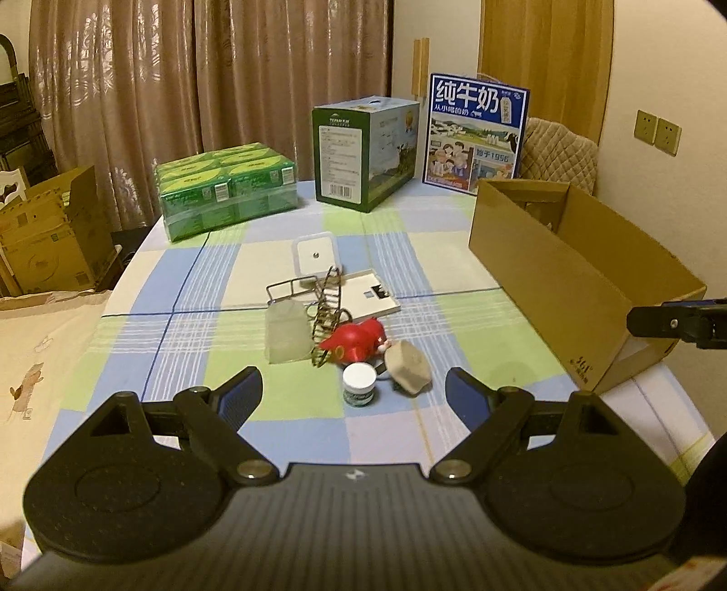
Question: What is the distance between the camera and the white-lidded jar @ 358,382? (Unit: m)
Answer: About 0.305 m.

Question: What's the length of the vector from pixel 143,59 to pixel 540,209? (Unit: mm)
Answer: About 1664 mm.

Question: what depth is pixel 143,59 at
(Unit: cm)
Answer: About 104.9 cm.

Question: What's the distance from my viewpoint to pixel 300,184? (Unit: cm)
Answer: About 77.0 cm.

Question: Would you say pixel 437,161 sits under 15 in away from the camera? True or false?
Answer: False.

